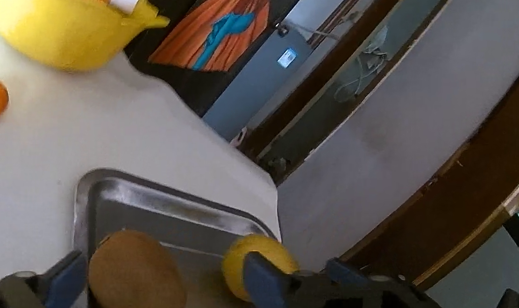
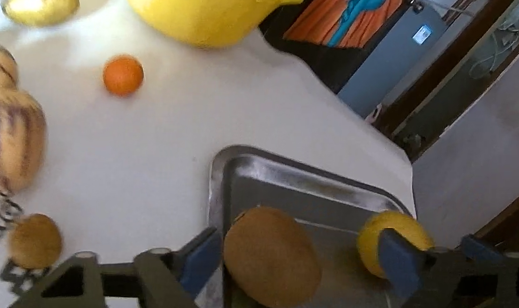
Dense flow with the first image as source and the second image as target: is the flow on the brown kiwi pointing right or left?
right
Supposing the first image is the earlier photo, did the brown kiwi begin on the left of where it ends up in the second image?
yes
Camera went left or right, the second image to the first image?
right
